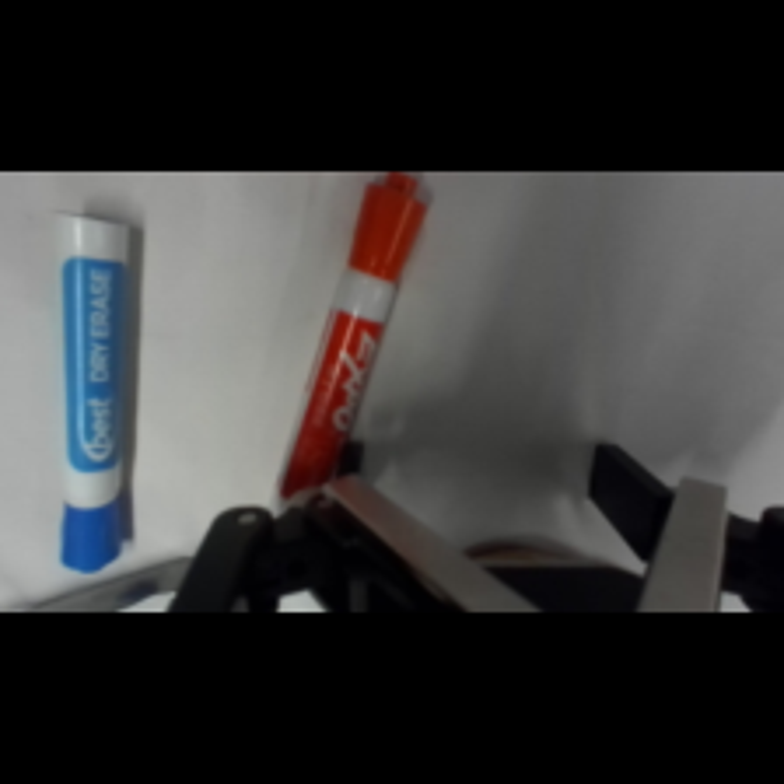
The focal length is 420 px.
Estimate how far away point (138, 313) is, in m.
0.130
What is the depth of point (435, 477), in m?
0.146
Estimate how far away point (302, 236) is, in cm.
12.4
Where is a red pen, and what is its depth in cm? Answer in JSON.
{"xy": [390, 222], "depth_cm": 11.9}
